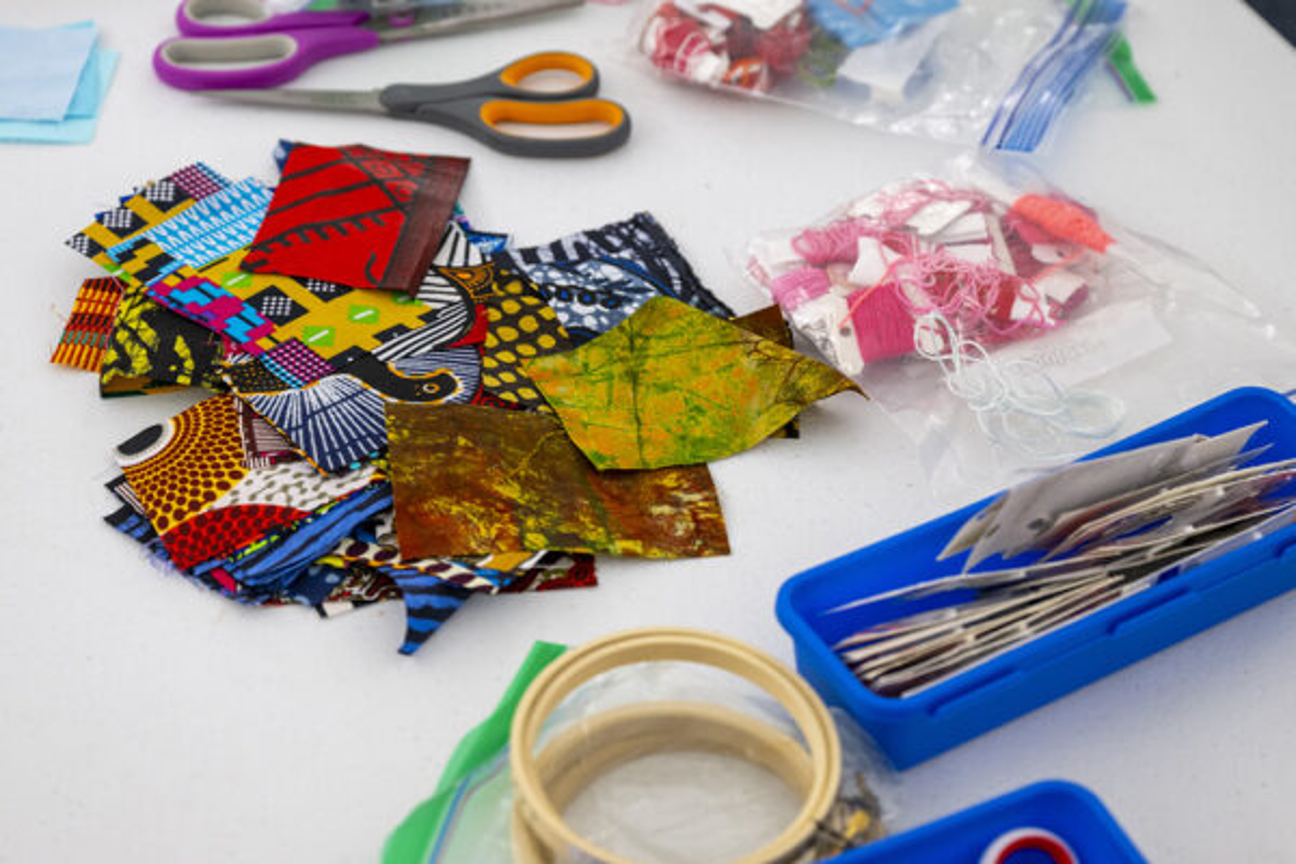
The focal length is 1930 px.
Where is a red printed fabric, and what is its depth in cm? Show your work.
Pixel: (357, 217)
Edges: (253, 240), (459, 193)
Size in pixels = sqrt((459 - 253)^2 + (240 - 193)^2) = 211 px
True size: about 10.0 cm
Distance from the camera = focal length * true size / size in pixels = 1930 * 10.0 / 211 = 91.5 cm
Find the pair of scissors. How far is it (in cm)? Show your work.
Pixel: (487, 104)
Edges: (206, 91), (629, 117)
Size in pixels = sqrt((629 - 206)^2 + (117 - 91)^2) = 424 px
True size: about 21.5 cm
Distance from the camera = focal length * true size / size in pixels = 1930 * 21.5 / 424 = 97.9 cm
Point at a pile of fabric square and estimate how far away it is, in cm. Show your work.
Pixel: (415, 389)
Edges: (59, 344), (843, 389)
Size in pixels = sqrt((843 - 59)^2 + (389 - 344)^2) = 785 px
True size: about 34.1 cm
Distance from the camera = focal length * true size / size in pixels = 1930 * 34.1 / 785 = 83.8 cm
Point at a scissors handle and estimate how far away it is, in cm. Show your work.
Pixel: (532, 115)
Edges: (405, 115), (629, 130)
Size in pixels = sqrt((629 - 405)^2 + (130 - 115)^2) = 225 px
True size: about 11.4 cm
Distance from the camera = focal length * true size / size in pixels = 1930 * 11.4 / 225 = 97.8 cm
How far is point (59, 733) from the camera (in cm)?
73.3
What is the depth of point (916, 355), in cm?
85.5
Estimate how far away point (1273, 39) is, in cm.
103.7
